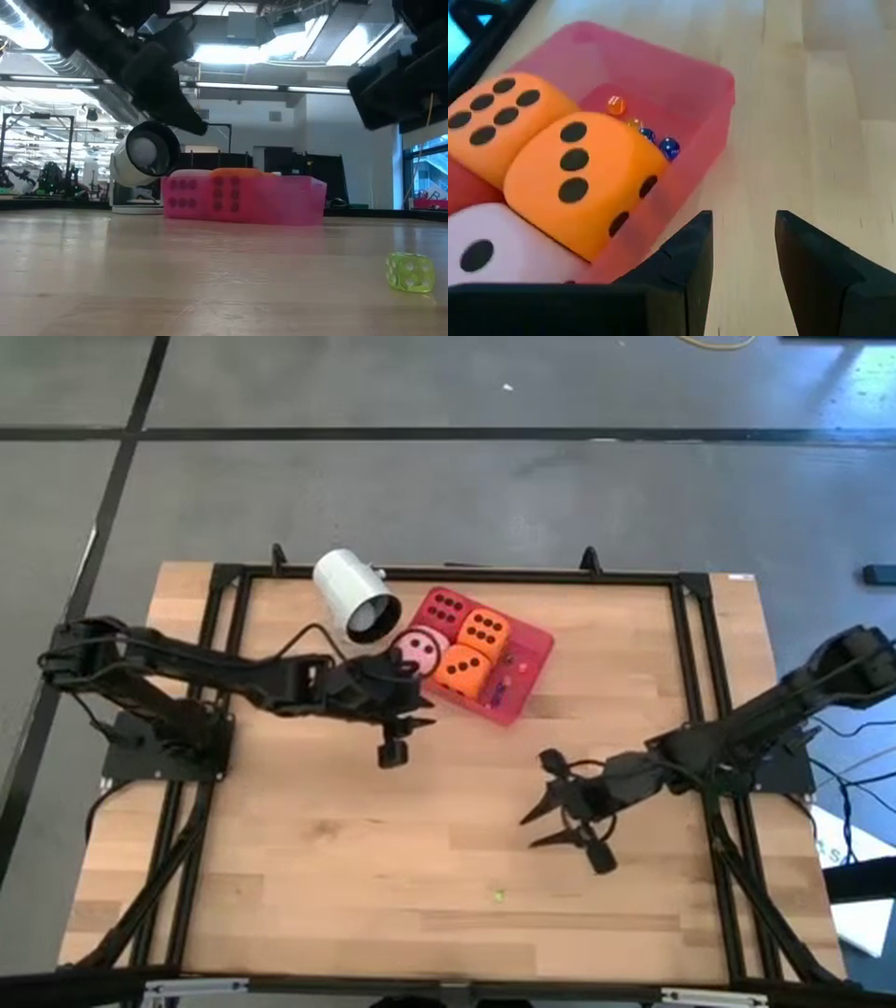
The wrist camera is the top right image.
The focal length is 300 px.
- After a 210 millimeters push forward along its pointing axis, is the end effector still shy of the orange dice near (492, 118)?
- No.
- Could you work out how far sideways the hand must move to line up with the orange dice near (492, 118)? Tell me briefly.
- 162 millimeters left, approximately.
